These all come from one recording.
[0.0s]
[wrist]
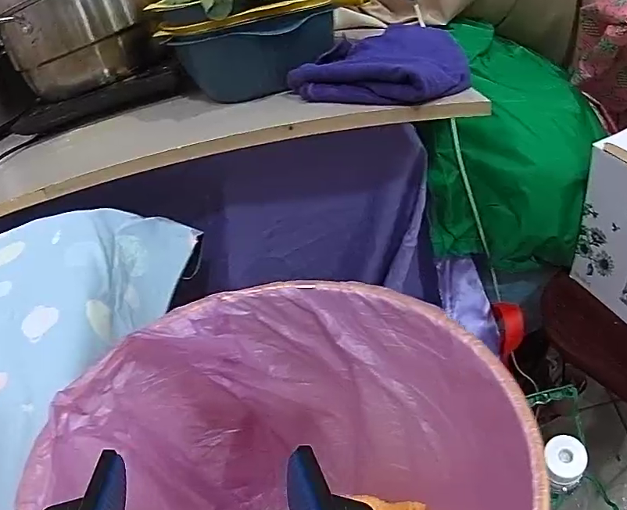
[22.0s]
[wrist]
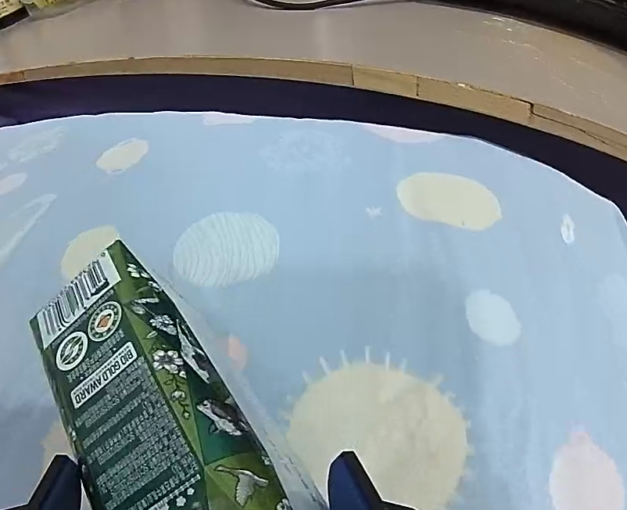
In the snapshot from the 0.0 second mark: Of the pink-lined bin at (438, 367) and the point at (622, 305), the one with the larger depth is the point at (622, 305).
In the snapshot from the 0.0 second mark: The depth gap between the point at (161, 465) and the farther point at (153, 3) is 38 cm.
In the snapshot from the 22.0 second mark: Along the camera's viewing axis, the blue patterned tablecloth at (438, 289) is 19 cm out.
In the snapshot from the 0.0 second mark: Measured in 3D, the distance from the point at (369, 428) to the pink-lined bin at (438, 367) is 8 cm.
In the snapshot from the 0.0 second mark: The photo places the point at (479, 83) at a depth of 65 cm.
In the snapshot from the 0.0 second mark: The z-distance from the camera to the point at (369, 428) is 30 cm.
